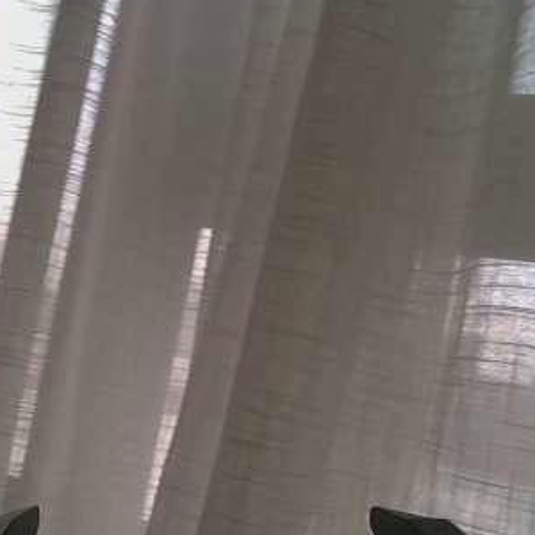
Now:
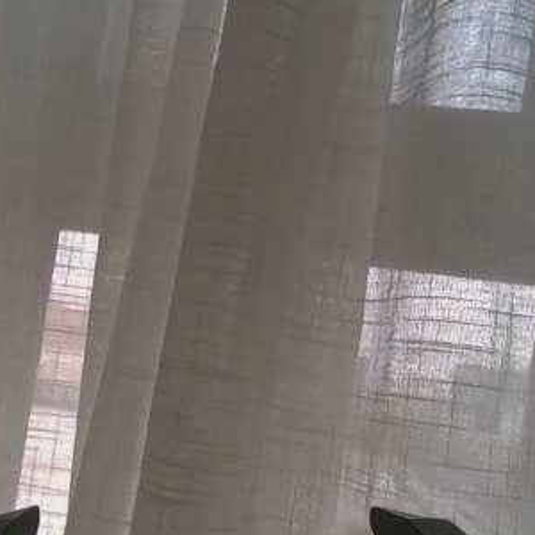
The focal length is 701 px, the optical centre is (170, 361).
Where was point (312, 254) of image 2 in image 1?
[396, 230]
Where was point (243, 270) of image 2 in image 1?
[328, 245]
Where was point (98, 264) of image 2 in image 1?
[212, 246]
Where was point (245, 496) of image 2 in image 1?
[319, 450]
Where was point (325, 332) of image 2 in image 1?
[405, 303]
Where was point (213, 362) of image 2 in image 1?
[296, 328]
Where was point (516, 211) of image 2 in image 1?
out of view
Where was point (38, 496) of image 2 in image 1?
[153, 451]
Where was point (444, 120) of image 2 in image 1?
[534, 99]
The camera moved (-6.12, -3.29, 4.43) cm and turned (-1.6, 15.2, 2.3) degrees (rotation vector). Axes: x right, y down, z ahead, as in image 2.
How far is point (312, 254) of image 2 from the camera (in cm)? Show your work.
Match in image 1: (396, 230)
Lens distortion: small
With the camera's turn undone = (396, 230) rotated by (1.6, -15.2, -2.3) degrees = (198, 211)
Parallax in x = 198 - 312 = -114 px
Pixels from centre = 198 - 170 = 28 px
Depth = (focal length * move right - pixels from centre * move ahead) / parallax = (701 * (-6.12) - 28 * 4.43) / (-114) = (-4290.12 - 124.04) / (-114) = -4414.16 / (-114) = 38.7 cm
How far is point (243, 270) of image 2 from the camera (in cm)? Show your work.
Match in image 1: (328, 245)
Lens distortion: small
With the camera's turn undone = (328, 245) rotated by (1.6, -15.2, -2.3) degrees = (135, 225)
Parallax in x = 135 - 243 = -108 px
Pixels from centre = 135 - 170 = -35 px
Depth = (focal length * move right - pixels from centre * move ahead) / parallax = (701 * (-6.12) - (-35) * 4.43) / (-108) = (-4290.12 - (-155.05)) / (-108) = -4135.07 / (-108) = 38.3 cm
